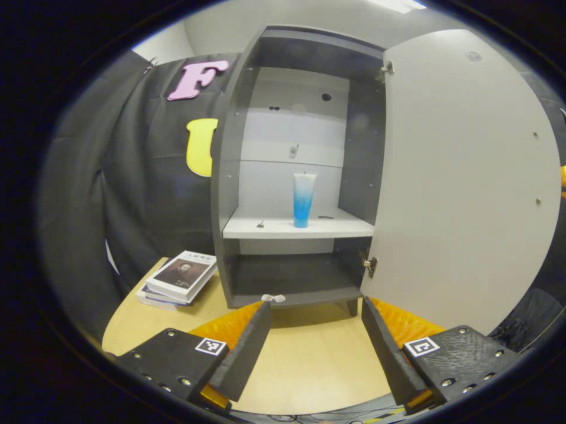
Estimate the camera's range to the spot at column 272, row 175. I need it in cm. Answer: About 66.4 cm
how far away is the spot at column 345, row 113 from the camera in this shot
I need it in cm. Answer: About 62.8 cm
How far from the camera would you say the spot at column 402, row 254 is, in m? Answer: About 0.321 m
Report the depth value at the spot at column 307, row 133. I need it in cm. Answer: About 63.9 cm
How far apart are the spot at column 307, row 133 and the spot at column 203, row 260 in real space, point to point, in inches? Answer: About 26.9 in
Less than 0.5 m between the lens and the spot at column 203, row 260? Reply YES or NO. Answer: NO
